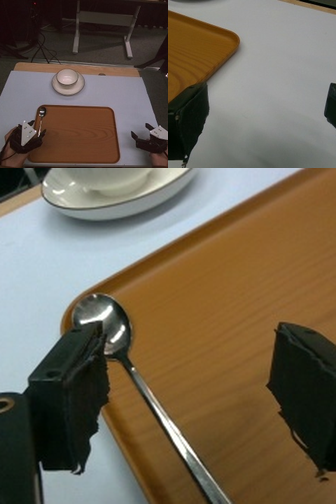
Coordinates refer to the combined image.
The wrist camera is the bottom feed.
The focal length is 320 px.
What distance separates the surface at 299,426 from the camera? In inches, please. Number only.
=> 3.6
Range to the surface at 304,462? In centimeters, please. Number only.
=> 15.1
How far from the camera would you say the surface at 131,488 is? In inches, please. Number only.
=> 6.3
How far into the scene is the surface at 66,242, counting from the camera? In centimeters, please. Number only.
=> 32.1
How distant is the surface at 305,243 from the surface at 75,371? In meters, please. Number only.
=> 0.222
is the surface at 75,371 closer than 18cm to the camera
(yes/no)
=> Yes
